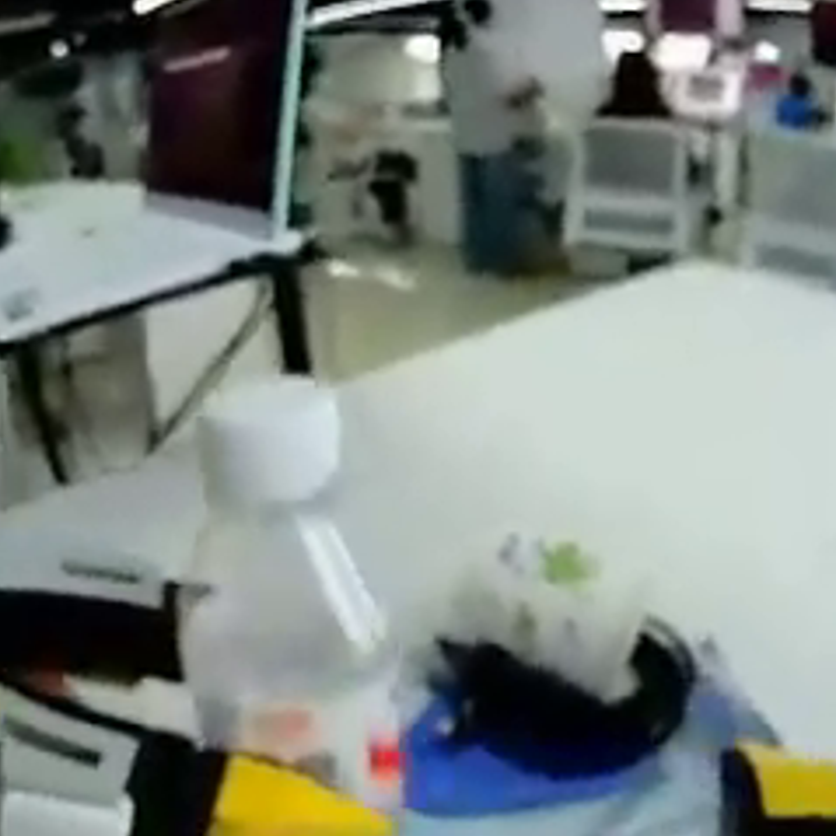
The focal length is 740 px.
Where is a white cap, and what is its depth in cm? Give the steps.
Position in the image: (271, 431)
Edge pixels: (199, 449), (342, 436)
Size in pixels = sqrt((342 - 199)^2 + (449 - 436)^2) = 144 px
True size: about 3.1 cm
Depth = focal length * true size / size in pixels = 740 * 3.1 / 144 = 15.9 cm
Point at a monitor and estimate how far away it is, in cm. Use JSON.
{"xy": [232, 40], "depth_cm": 62.0}
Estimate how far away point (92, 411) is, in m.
1.886
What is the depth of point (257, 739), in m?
0.170
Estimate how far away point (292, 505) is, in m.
0.162
